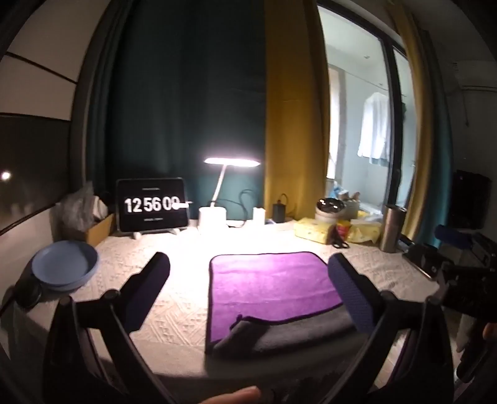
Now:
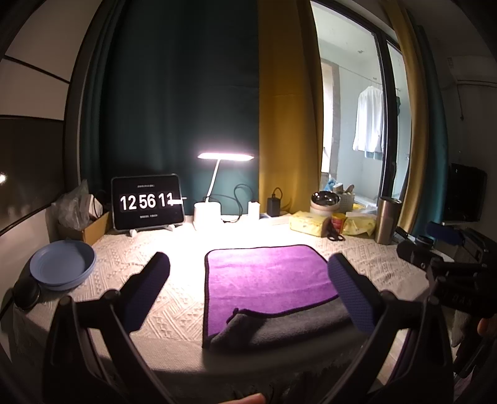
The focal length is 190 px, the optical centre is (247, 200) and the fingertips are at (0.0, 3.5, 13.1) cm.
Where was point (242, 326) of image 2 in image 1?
[245, 333]
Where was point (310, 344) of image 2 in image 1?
[312, 351]
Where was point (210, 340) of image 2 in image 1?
[212, 346]
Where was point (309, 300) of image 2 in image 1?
[313, 308]
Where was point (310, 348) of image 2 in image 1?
[312, 355]
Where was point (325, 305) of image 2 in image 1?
[329, 313]
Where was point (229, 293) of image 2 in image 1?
[233, 299]
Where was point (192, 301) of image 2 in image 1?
[195, 307]
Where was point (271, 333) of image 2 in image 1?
[274, 341]
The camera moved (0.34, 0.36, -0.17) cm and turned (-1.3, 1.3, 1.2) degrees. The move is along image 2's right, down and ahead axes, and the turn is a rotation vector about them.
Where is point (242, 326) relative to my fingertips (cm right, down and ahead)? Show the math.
Same point in image 1: (245, 333)
Lens distortion: too large to triangulate
Depth by eye ~ 22.4 cm
Right of the camera ~ -0.7 cm
Down from the camera ~ 17.6 cm
From the fingertips = (right, down, depth) - fingertips = (-0.7, 17.6, 22.4) - (0.0, 3.5, 13.1) = (-0.7, 14.1, 9.3) cm
Between the fingers? no
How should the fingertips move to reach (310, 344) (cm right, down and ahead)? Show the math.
Same point in image 1: (312, 351)
Lens distortion: too large to triangulate
Depth by eye ~ 21.4 cm
Right of the camera ~ 9.5 cm
Down from the camera ~ 21.7 cm
From the fingertips = (right, down, depth) - fingertips = (9.5, 21.7, 21.4) - (0.0, 3.5, 13.1) = (9.5, 18.2, 8.3) cm
Between the fingers? no
